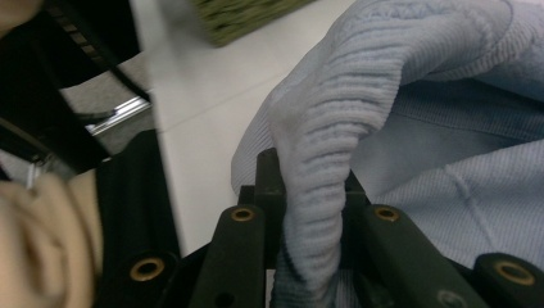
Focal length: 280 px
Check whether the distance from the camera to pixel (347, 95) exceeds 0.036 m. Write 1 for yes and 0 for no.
1
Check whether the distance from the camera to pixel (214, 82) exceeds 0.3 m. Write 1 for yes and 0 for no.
0
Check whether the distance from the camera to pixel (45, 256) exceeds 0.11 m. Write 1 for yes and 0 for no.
1
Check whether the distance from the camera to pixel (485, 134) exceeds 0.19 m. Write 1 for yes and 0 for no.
0
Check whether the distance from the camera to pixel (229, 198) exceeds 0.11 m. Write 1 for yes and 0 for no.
1
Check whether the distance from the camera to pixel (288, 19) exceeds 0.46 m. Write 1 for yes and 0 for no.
0
